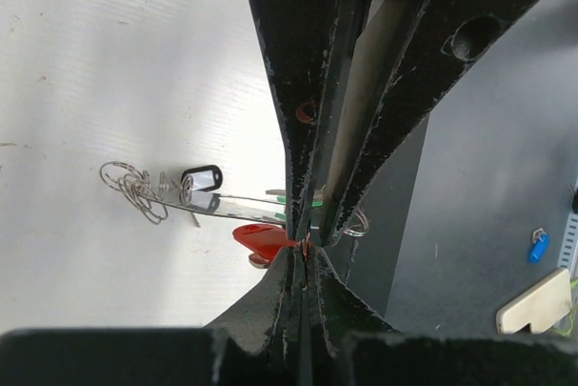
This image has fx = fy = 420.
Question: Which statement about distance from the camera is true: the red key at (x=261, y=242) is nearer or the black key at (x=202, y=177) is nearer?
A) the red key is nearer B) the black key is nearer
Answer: A) the red key is nearer

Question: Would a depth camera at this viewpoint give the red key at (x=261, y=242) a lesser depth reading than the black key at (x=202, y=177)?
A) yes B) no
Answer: A) yes

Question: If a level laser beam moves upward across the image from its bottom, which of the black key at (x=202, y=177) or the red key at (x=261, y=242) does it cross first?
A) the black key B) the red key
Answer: B) the red key

